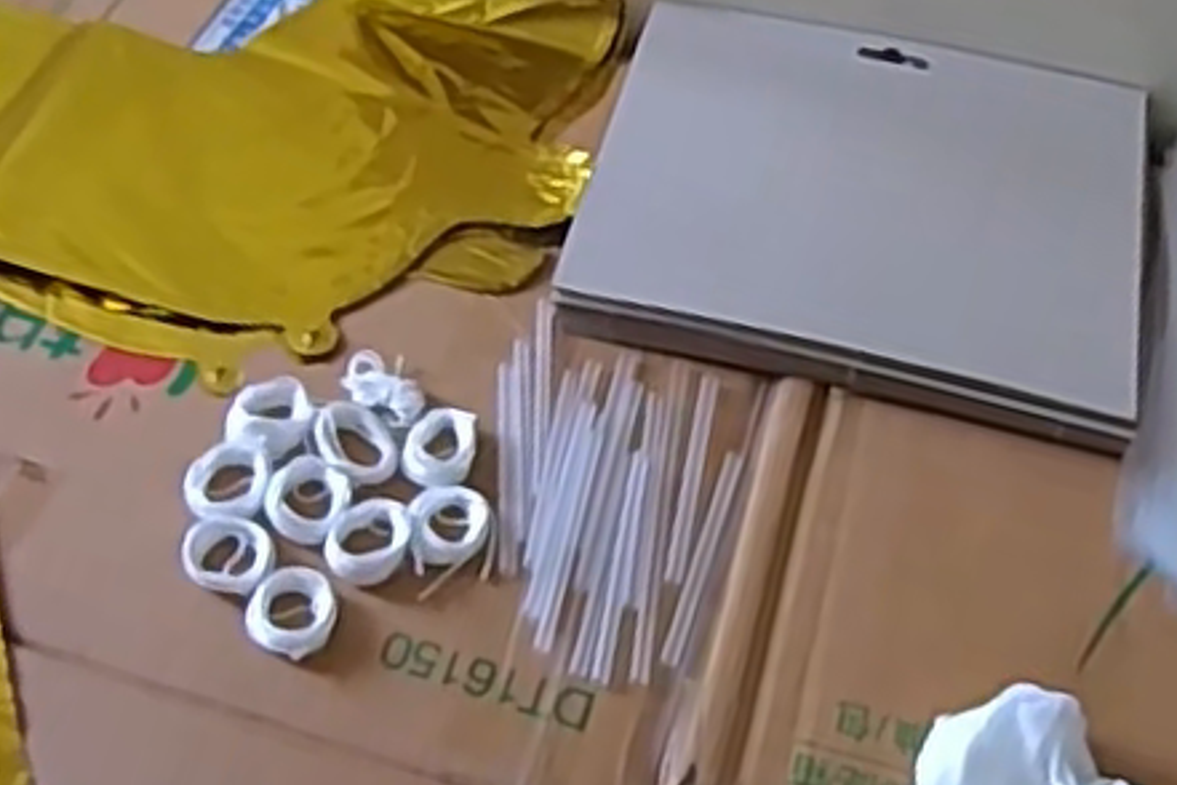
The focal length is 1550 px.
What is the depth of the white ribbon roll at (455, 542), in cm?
47.0
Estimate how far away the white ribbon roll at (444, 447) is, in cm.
49.1
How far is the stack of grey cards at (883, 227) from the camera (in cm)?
55.2
